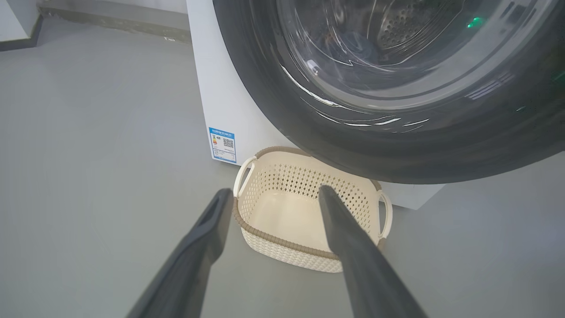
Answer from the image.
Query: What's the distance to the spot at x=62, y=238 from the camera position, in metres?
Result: 0.415 m
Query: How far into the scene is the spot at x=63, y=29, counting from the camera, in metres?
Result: 1.024 m
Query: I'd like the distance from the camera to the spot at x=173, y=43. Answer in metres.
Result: 1.055 m
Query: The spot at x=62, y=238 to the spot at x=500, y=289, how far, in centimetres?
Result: 93.7 cm
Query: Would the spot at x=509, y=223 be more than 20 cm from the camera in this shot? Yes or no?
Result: yes
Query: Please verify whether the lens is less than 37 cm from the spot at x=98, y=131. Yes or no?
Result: no
